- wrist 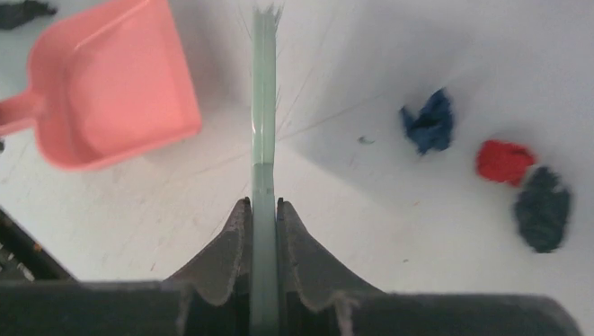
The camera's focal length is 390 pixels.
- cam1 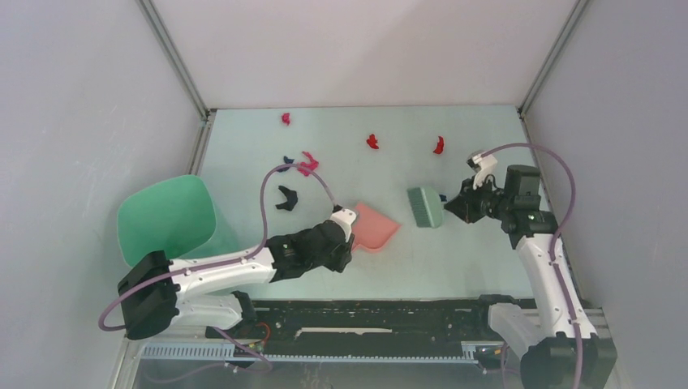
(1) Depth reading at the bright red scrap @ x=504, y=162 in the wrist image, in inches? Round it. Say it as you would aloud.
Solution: Eleven inches.
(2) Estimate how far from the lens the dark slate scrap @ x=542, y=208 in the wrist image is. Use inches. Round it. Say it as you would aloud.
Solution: Eleven inches.
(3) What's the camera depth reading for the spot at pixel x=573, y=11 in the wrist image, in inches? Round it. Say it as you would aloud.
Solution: Twelve inches.
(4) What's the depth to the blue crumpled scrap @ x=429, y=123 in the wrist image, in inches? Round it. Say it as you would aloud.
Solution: Eleven inches.
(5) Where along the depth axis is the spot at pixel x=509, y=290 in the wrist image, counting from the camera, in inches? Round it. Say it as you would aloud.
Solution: Eleven inches.
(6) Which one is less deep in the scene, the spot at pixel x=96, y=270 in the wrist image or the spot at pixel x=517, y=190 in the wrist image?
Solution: The spot at pixel x=517, y=190 in the wrist image.
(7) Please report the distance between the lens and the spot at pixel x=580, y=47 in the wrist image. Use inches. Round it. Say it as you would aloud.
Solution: Twelve inches.
